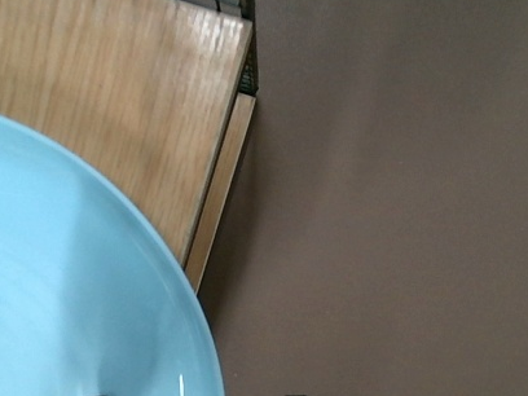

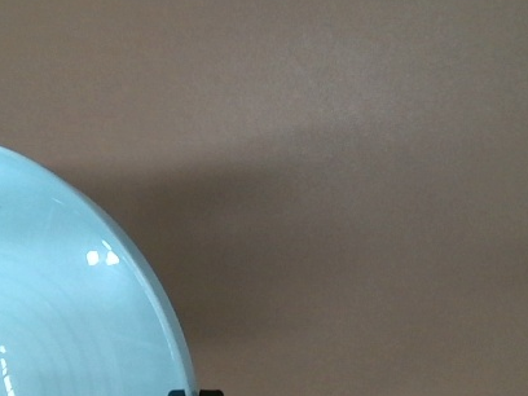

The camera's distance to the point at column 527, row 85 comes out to 33 centimetres.
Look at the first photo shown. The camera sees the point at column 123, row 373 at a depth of 14 centimetres.
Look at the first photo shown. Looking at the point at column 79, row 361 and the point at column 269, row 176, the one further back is the point at column 269, row 176.
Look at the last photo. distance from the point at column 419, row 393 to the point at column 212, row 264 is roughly 17 centimetres
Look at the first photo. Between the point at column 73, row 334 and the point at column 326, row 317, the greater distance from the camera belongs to the point at column 326, row 317.
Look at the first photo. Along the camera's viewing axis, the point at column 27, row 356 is 14 centimetres out.
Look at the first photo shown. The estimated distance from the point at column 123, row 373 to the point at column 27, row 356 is 3 centimetres.
